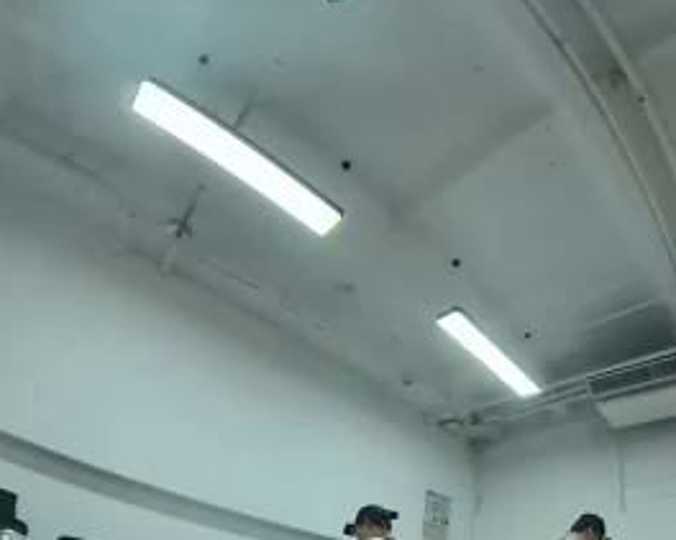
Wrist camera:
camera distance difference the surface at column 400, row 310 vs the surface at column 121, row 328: 0.62 m
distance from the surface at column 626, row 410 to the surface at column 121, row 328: 4.19 m
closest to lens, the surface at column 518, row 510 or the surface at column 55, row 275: the surface at column 55, row 275
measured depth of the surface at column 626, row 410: 2.72 m
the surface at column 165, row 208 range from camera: 2.93 m
